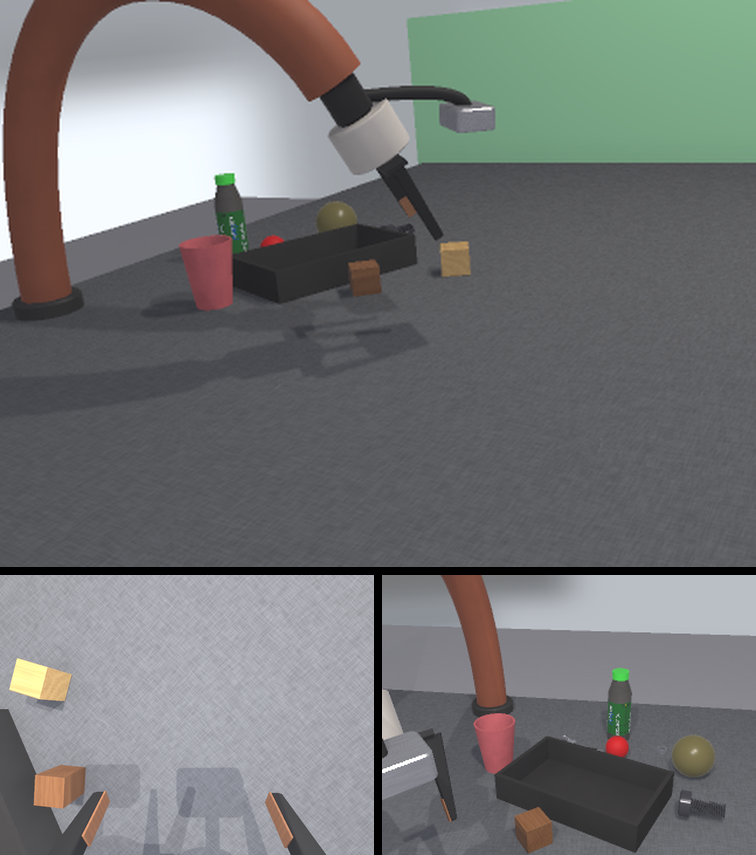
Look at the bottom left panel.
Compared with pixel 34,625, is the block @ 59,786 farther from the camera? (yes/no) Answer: no
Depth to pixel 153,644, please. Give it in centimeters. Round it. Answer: ~21 centimeters
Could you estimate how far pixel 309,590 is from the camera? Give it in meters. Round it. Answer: ~0.20 meters
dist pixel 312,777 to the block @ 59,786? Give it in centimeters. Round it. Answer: ~30 centimeters
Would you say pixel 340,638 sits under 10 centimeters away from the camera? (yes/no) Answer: no
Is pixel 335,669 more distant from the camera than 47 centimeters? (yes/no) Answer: no
